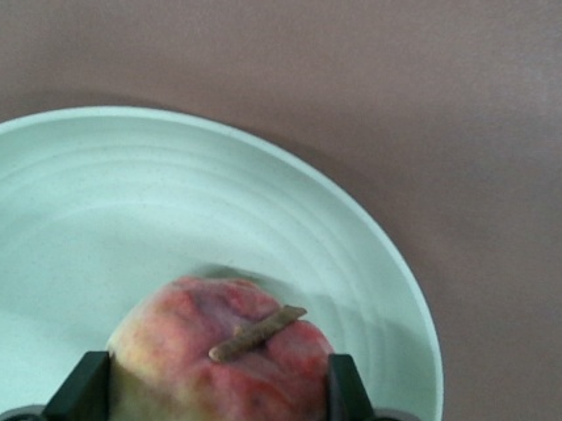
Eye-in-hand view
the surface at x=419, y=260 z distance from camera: 0.199 meters.
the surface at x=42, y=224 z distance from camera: 0.185 meters.
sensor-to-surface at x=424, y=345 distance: 0.186 meters.
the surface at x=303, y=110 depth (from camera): 0.180 meters.
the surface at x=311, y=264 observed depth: 0.191 meters.
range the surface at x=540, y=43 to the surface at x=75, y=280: 0.189 meters.
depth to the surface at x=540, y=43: 0.175 meters.
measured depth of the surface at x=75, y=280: 0.193 meters.
